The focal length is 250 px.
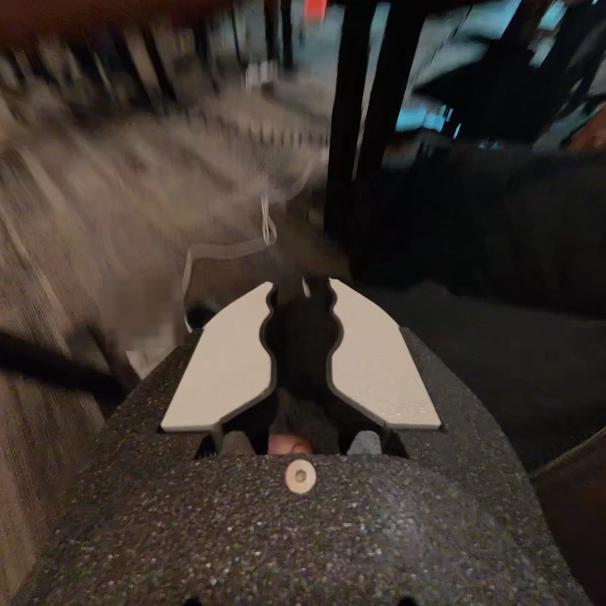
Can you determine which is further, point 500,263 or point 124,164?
point 124,164

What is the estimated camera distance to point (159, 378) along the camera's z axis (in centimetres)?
7.5

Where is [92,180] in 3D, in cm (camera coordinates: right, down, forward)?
(-116.9, -68.0, 141.3)

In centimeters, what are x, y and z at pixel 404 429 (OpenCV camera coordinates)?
(2.5, 3.1, 6.2)

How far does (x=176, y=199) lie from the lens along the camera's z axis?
4.324 ft

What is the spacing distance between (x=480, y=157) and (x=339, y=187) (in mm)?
625

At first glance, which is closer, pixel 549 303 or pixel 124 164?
pixel 549 303

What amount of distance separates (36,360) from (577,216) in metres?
0.95

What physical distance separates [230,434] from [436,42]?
380.7cm

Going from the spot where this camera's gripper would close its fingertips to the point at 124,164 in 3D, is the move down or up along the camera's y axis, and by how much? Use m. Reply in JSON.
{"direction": "up", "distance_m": 0.808}

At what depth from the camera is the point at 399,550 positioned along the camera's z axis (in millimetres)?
41

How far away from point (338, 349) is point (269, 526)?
50mm

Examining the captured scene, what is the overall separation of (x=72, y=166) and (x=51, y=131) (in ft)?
1.78

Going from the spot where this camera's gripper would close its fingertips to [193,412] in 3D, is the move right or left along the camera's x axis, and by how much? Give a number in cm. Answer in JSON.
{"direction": "left", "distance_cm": 2.8}

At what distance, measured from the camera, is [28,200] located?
1317mm

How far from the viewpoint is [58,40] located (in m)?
0.18

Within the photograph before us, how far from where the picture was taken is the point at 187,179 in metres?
1.41

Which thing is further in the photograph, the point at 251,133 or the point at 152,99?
the point at 152,99

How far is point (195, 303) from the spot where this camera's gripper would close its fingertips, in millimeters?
932

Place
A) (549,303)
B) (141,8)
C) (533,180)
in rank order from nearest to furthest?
(141,8) < (549,303) < (533,180)

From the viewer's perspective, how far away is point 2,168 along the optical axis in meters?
1.48

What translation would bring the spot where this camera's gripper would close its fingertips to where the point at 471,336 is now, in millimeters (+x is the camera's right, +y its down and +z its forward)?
(169, 43, 110)

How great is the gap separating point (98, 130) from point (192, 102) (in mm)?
692

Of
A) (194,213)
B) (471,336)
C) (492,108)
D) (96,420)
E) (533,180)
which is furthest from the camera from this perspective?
(194,213)

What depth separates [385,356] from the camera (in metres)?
0.08

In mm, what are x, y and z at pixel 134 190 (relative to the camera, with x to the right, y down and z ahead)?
(-900, -600, 1359)

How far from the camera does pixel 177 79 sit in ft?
7.07
